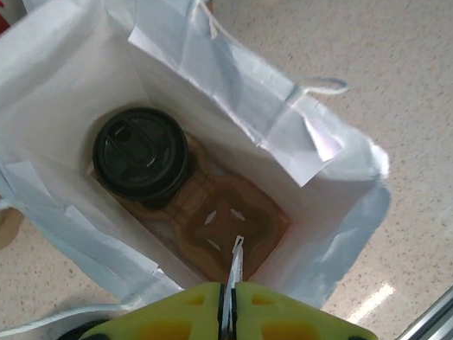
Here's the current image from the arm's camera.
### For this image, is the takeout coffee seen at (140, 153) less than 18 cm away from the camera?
No

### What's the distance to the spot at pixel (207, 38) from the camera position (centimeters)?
Approximately 19 cm

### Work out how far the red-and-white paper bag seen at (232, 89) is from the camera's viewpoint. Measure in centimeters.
Approximately 20 cm

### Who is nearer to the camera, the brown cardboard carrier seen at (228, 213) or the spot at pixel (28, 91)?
The spot at pixel (28, 91)

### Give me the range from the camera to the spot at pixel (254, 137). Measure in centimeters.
Approximately 22 cm

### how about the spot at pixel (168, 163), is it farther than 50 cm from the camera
No

